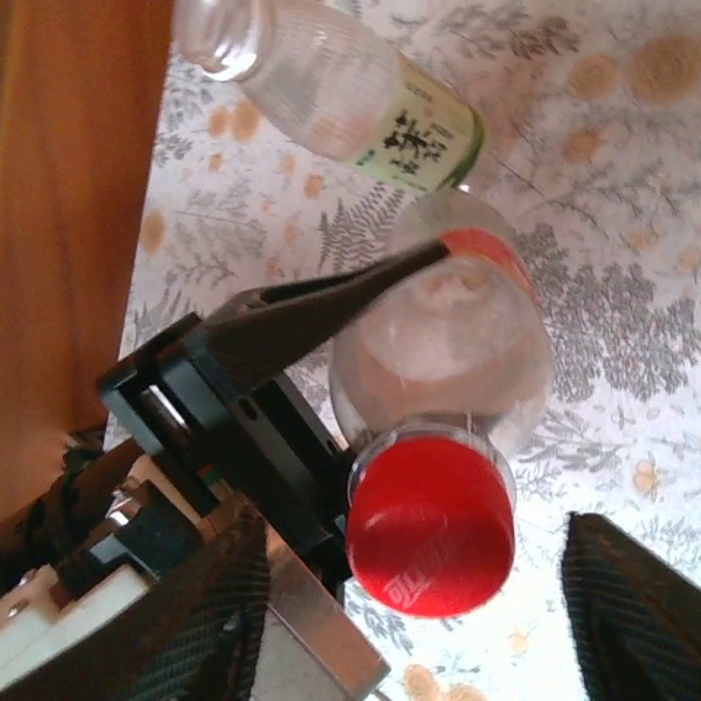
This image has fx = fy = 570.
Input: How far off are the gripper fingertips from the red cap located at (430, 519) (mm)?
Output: Close to 7 millimetres.
